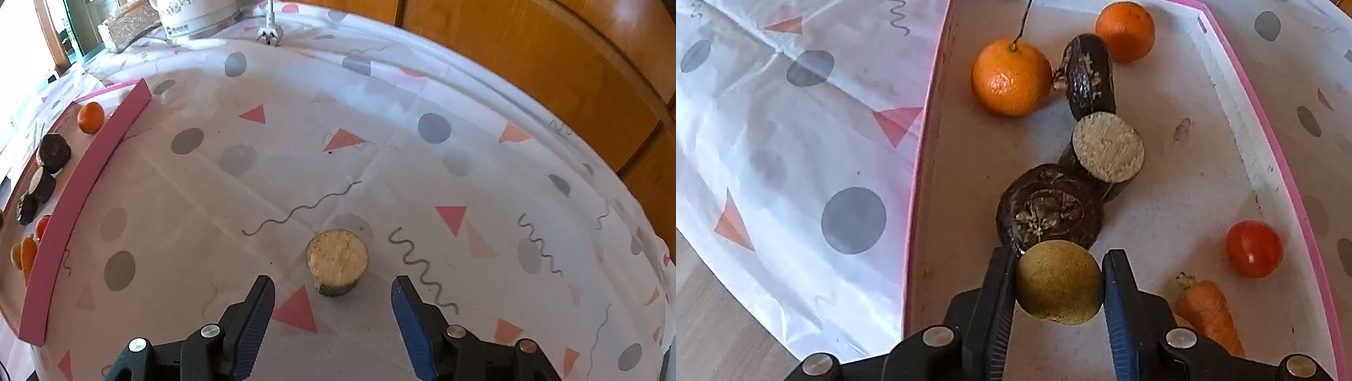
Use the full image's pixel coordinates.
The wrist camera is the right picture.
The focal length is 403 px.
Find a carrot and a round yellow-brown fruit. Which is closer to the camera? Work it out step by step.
Carrot: at (1211, 314), depth ≈ 15.0 cm
Round yellow-brown fruit: at (1059, 281), depth ≈ 10.5 cm
Compare the depths: 10.5 < 15.0
Answer: round yellow-brown fruit
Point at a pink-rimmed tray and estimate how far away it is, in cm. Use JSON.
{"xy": [1276, 151], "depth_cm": 21.0}
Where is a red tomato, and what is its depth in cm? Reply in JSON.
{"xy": [1254, 249], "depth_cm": 17.3}
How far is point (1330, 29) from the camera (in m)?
0.421
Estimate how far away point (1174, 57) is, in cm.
27.9
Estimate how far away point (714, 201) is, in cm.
15.7
